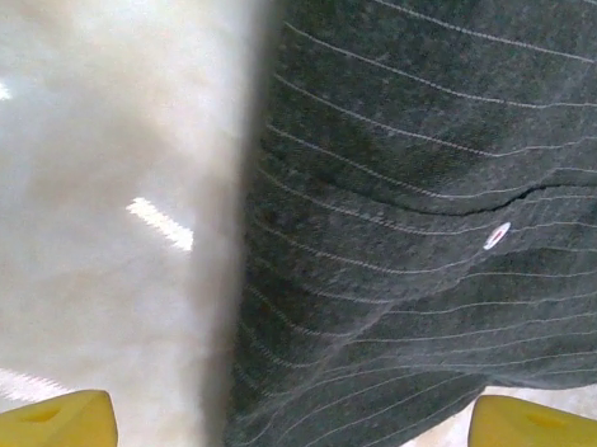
[request] What's the depth of the spot at (x=592, y=159) in this frame in centimetres? Tell me briefly.
[reply] Roughly 17.5 cm from the viewpoint.
[request] Tell me the distance between the camera and the spot at (x=368, y=443). Use centimetres. Tell me briefly.
[reply] The camera is 19.5 cm from the spot at (x=368, y=443).
[request] What's the distance to the spot at (x=292, y=116) from the camera position in centimetres? Tell me briefly.
[reply] Somewhere near 11.7 cm.
